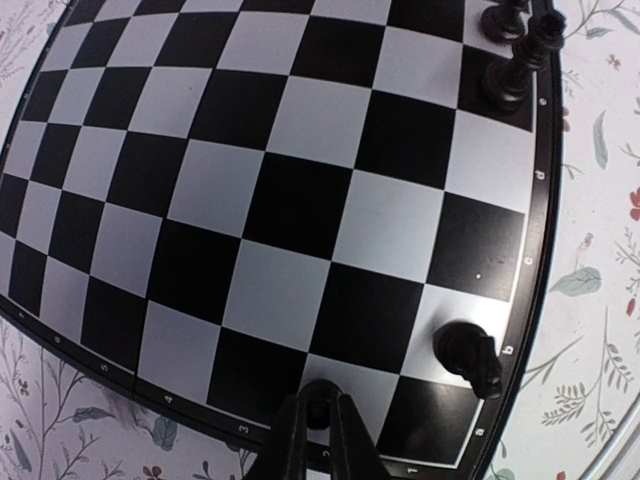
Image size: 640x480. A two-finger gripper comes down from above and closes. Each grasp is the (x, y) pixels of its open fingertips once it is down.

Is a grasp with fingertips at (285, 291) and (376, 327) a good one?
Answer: No

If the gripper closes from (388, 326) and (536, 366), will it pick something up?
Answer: Yes

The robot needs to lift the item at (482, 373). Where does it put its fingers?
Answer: [[423, 338], [507, 362]]

